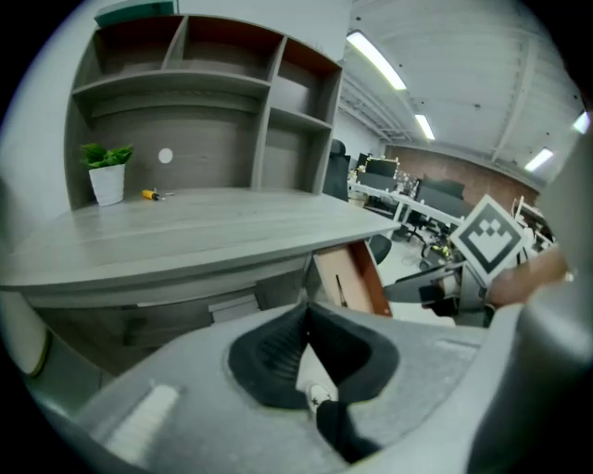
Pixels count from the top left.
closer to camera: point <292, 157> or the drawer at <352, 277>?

The drawer at <352, 277>

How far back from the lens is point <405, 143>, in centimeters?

349.1 cm

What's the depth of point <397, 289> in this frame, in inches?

6.8 in

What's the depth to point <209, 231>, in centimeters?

16.1 cm

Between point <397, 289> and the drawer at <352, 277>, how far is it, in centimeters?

19.7 cm

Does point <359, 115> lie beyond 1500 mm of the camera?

Yes

